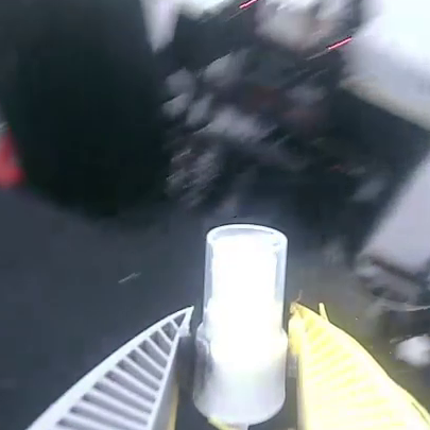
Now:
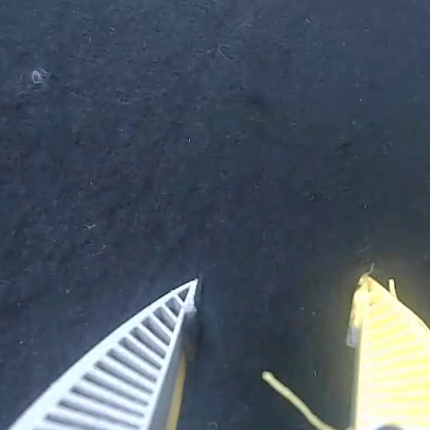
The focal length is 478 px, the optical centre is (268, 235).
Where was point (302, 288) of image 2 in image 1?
out of view
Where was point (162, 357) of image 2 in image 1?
on the gripper
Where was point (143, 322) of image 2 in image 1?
on the gripper
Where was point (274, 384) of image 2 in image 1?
out of view
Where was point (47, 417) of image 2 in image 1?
on the gripper
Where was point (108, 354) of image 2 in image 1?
on the gripper
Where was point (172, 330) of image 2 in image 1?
on the gripper
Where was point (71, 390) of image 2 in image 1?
on the gripper
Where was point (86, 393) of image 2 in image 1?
on the gripper
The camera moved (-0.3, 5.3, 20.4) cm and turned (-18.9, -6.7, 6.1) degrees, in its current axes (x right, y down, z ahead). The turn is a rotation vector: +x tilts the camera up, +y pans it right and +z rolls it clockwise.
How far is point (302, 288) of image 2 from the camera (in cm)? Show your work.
Same point in image 1: out of view, so can't triangulate
Estimated depth ≈ 17.5 cm
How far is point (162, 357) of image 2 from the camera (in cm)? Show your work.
Same point in image 1: it moves with the camera, so can't triangulate
Estimated depth ≈ 10.4 cm
